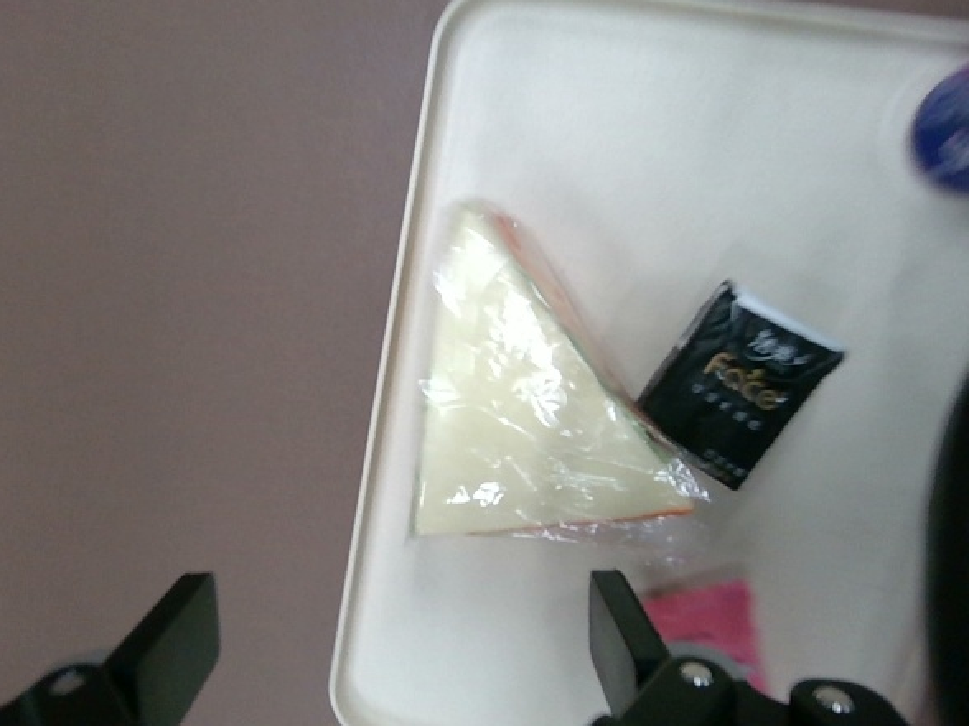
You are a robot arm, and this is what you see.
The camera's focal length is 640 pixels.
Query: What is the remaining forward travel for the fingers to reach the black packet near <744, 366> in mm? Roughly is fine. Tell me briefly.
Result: Around 100 mm forward.
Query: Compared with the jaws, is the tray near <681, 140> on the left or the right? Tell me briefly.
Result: Right, as far as I can tell.
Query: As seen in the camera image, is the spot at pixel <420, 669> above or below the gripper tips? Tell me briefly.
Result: The spot at pixel <420, 669> appears below the gripper tips in the camera image.
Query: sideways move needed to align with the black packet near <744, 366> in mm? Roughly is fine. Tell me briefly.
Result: Estimate: 125 mm to the right.
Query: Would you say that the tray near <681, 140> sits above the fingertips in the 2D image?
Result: Yes.
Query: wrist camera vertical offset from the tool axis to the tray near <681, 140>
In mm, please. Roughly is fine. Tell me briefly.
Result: Around 131 mm up, I think.
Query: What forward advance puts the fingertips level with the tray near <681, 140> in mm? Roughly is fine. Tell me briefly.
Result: Around 131 mm to go.
